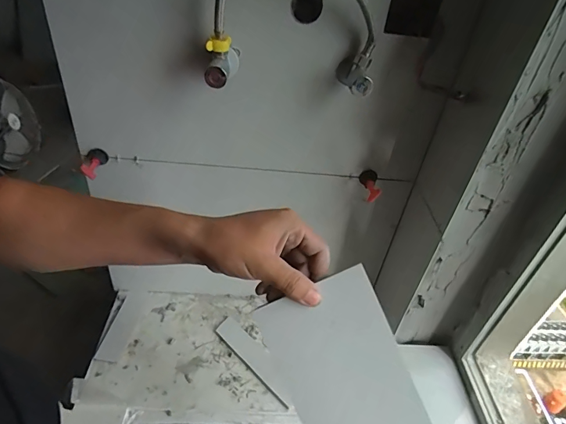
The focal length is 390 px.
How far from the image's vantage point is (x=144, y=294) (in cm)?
89.9

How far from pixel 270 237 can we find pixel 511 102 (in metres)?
0.371

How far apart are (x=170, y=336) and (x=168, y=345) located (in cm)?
2.4

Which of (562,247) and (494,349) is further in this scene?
(494,349)

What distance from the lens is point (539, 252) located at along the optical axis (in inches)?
24.28

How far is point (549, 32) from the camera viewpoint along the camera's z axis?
0.454 meters

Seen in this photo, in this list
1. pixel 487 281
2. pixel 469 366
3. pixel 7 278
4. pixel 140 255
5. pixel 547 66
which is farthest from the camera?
pixel 7 278

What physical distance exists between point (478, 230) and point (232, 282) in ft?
1.747

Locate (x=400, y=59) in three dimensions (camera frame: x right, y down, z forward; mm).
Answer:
(174, -227, 581)

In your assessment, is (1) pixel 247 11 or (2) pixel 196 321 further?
(2) pixel 196 321

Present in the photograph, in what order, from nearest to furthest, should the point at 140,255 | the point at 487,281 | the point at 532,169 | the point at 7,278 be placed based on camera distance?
the point at 140,255, the point at 532,169, the point at 487,281, the point at 7,278

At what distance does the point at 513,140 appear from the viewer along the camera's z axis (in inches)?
21.41

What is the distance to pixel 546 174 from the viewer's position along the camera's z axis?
0.556 m

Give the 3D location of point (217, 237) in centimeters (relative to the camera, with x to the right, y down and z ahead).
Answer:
(-6.5, 2.5, 39.1)

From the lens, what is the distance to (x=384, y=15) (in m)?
0.567

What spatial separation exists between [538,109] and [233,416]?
0.694 metres

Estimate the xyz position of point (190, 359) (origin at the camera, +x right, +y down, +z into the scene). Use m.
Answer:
(-0.186, 0.298, 0.788)

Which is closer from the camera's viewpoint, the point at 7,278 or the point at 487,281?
the point at 487,281

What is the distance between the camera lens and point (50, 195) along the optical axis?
1.416ft

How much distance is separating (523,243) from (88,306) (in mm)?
1989

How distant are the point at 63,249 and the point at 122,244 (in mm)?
64

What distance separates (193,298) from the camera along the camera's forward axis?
911 millimetres

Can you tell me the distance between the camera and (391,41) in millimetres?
580
